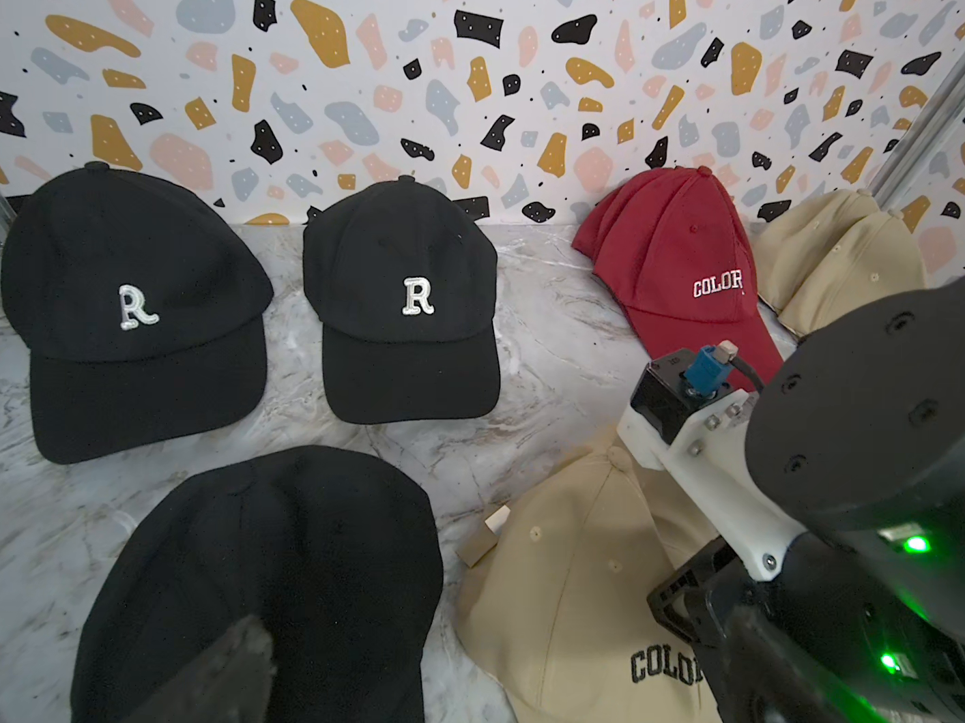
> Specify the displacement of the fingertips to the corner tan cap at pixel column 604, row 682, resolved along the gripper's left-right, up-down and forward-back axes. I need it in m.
Right: 0.058 m, down: 0.153 m and forward: 0.083 m
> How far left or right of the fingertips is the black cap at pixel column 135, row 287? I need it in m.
Left: 0.275 m
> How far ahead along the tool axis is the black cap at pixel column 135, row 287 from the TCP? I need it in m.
About 0.281 m
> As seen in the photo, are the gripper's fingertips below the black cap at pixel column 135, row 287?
Yes
